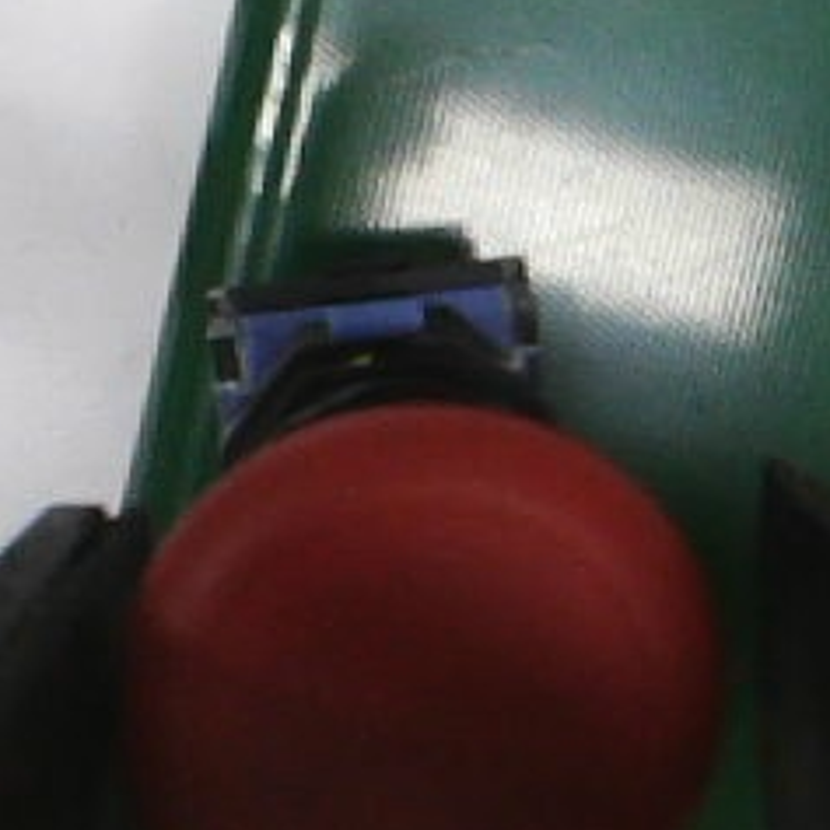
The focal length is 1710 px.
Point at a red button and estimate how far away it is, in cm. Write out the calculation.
Position in the image: (425, 660)
Opposite edges: (131, 698), (719, 698)
Size in the image = 719 - 131 = 588 px
Real size ≈ 3.6 cm
Distance = focal length × real size / size in the image = 1710 × 3.6 / 588 = 10.5 cm
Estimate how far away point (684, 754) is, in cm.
10.4
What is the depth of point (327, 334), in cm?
15.1
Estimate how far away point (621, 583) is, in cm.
10.3
